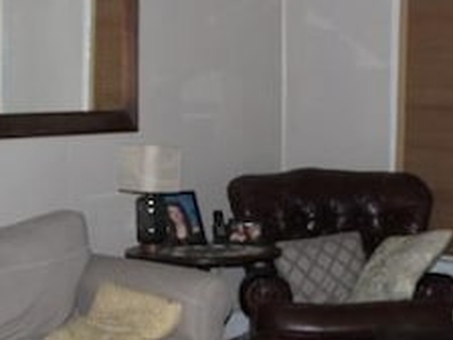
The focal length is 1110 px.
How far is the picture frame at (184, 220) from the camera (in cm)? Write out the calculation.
Edges: (180, 190), (188, 244)
Real span ~ 27.6 cm
Span in the image = sqrt((188 - 180)**2 + (244 - 190)**2) = 55 px
Depth = focal length * real span / span in the image = 1110 * 27.6 / 55 = 557.0 cm
